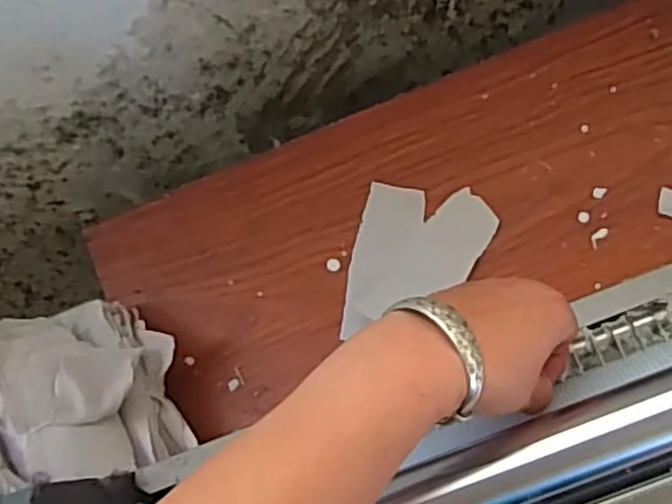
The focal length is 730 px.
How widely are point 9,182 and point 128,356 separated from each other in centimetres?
26.3

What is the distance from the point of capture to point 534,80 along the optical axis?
61.8 centimetres

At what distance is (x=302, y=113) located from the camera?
830 mm

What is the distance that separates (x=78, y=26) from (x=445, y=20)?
343 mm

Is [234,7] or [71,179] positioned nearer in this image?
[234,7]

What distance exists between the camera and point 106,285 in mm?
668

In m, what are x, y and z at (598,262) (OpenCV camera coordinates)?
(0.216, 0.009, 0.572)

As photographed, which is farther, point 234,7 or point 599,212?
point 234,7

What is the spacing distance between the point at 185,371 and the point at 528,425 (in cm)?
35.0

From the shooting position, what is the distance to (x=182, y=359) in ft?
2.059

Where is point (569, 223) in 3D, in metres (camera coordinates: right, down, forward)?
(0.195, -0.022, 0.586)

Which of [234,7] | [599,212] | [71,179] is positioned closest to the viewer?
[599,212]

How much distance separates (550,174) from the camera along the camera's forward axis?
0.598 m

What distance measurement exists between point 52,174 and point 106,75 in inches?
5.87

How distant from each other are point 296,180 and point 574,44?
26.0cm

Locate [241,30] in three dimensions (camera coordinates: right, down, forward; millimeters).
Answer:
(-72, -181, 674)

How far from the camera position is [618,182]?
58.2 cm

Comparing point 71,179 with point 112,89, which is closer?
point 112,89

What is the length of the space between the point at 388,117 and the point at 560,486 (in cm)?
39.5

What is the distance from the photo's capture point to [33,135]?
706 mm

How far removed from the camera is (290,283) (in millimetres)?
631

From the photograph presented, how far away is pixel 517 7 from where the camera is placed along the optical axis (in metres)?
0.785

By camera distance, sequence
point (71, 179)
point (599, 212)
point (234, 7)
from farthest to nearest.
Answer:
point (71, 179), point (234, 7), point (599, 212)
